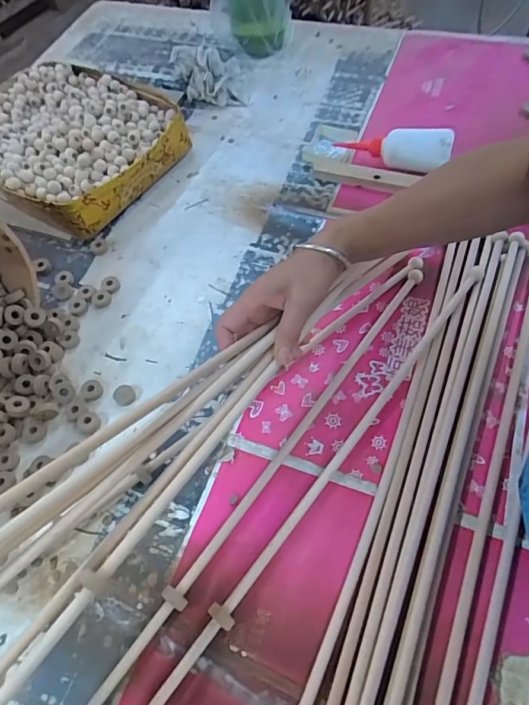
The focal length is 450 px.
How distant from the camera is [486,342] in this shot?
0.538m

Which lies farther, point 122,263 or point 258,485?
point 122,263

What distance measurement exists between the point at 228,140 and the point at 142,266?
11.77 inches

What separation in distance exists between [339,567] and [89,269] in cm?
51.8

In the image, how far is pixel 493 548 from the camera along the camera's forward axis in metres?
0.428

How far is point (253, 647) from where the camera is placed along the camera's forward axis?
0.407m

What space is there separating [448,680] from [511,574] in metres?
0.108

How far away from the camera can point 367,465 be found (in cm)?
48.1

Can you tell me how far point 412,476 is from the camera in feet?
1.545

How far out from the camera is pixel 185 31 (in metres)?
0.984

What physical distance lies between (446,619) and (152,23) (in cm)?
123.0

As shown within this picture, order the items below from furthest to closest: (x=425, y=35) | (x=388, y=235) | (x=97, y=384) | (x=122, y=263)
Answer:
(x=425, y=35), (x=122, y=263), (x=97, y=384), (x=388, y=235)

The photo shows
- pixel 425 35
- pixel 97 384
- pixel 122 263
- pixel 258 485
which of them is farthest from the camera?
pixel 425 35

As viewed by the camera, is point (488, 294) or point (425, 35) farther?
point (425, 35)

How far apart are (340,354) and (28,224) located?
1.810ft

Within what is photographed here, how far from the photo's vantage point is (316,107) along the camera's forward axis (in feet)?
2.629

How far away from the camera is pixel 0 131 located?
750mm

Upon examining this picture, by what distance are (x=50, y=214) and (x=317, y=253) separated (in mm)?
446

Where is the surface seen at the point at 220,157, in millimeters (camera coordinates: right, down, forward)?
(-75, -334, 770)

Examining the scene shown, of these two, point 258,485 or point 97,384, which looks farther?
point 97,384

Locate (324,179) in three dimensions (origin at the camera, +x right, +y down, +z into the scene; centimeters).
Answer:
(9.4, -27.0, 70.1)

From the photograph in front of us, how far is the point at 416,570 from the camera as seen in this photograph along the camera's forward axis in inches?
16.82

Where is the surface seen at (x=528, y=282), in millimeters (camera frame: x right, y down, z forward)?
(336, -89, 573)
